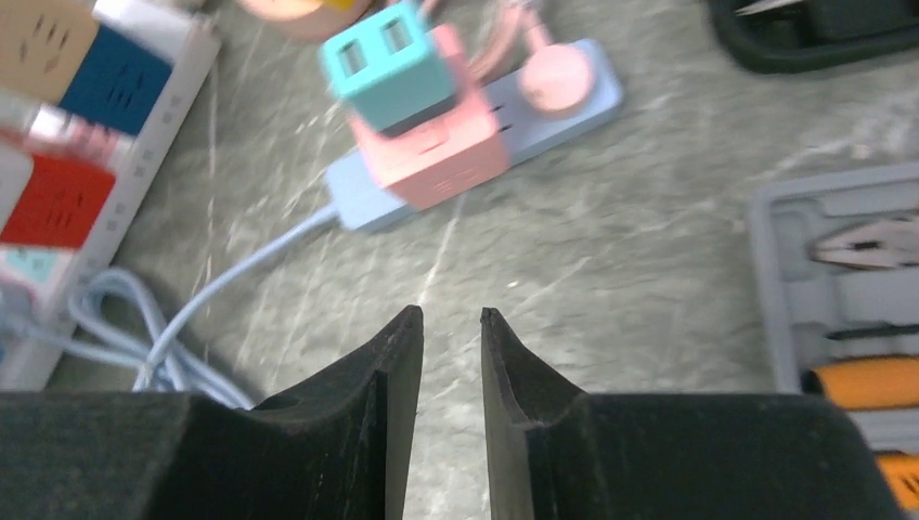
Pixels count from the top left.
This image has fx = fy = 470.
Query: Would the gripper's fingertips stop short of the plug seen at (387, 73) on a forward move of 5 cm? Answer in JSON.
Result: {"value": true}
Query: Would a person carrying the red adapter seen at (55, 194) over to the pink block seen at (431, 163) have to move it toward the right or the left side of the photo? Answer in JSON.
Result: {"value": "right"}
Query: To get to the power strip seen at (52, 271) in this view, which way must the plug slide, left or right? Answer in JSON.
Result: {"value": "left"}
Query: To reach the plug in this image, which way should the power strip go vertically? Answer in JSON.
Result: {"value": "up"}
